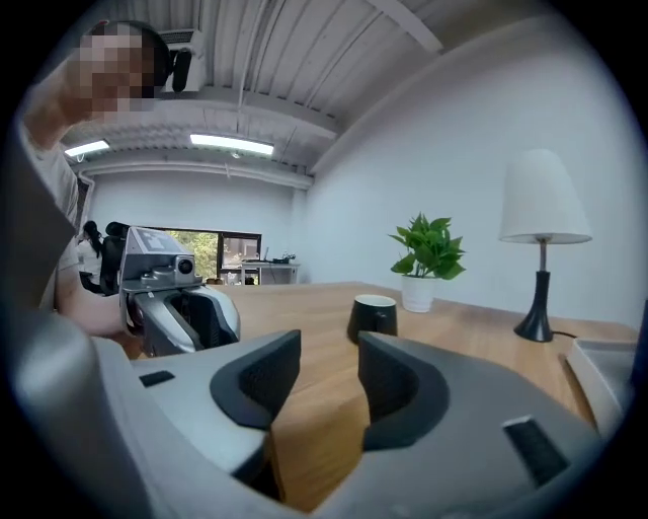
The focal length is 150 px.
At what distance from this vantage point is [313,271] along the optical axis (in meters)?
2.66

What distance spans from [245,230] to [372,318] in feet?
11.15

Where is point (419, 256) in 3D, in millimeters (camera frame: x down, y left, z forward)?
(0, -256, 380)

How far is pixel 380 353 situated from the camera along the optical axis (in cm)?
7.8

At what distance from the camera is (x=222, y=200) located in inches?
107.59

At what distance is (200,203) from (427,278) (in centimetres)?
375.7

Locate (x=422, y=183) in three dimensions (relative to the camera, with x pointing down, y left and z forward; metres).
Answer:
(-0.563, -0.748, 1.002)

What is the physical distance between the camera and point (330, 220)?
2.23 m

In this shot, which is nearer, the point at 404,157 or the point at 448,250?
the point at 448,250

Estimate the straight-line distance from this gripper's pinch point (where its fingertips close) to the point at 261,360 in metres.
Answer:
0.05

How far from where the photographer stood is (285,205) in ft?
11.04

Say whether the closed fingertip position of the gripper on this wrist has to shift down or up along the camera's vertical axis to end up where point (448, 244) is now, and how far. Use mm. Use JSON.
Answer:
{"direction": "up", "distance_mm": 85}

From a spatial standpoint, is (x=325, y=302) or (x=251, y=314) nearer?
(x=251, y=314)

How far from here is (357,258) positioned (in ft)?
5.50

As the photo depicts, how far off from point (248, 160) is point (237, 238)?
167.6 cm

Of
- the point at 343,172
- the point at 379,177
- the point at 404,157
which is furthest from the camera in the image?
the point at 343,172

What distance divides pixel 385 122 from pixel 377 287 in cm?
173.6

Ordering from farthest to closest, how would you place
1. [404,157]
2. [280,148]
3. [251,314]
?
[280,148], [404,157], [251,314]

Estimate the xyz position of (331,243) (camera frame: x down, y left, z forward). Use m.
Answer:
(-0.188, -0.081, 2.181)

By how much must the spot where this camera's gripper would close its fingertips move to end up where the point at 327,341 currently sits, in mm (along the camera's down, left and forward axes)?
(91, -10, 135)

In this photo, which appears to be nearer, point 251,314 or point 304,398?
point 304,398

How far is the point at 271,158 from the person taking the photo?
2.88 m

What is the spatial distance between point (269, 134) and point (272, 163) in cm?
82.1

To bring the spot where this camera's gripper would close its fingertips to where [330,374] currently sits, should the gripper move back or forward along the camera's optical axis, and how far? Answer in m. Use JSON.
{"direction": "forward", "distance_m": 0.053}

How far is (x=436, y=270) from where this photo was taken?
37.6 cm

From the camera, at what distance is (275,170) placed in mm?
2681

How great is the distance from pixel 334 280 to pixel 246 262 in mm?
1569
